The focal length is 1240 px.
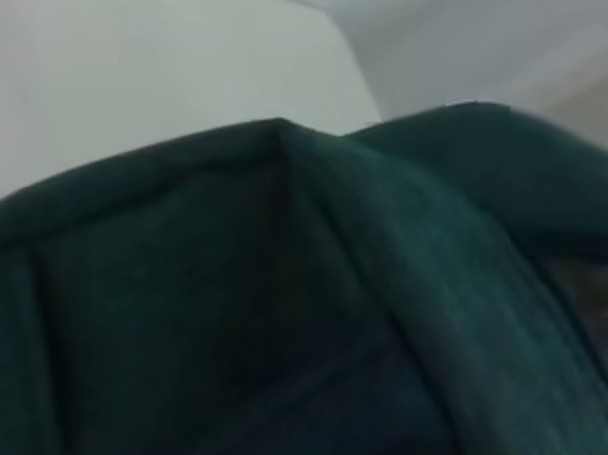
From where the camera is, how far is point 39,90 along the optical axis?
48.0 cm

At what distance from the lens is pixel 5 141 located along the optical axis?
446 millimetres

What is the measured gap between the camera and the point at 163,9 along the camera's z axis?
2.013 feet

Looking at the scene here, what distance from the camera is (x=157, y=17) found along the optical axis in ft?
1.985

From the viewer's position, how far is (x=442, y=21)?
967 millimetres

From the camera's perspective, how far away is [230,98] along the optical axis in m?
0.638

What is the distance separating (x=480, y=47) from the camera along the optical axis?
3.613 feet

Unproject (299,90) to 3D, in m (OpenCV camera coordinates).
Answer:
(-0.002, -0.081, 0.728)

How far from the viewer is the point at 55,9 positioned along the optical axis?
1.704 ft

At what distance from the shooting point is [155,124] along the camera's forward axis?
55.3cm
